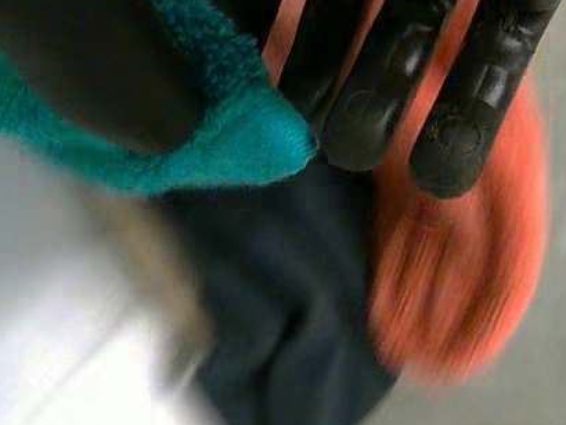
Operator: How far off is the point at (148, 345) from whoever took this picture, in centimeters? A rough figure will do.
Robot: That's 25 cm.
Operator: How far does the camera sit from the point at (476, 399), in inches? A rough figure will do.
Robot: Roughly 33 in.
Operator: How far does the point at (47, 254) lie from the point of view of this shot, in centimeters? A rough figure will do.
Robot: Its depth is about 22 cm.
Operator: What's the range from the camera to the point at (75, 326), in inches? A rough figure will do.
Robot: Somewhere near 9 in.
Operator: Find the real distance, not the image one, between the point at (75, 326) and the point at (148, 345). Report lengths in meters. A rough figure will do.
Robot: ~0.04 m
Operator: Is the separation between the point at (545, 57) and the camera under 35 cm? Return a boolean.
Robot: false
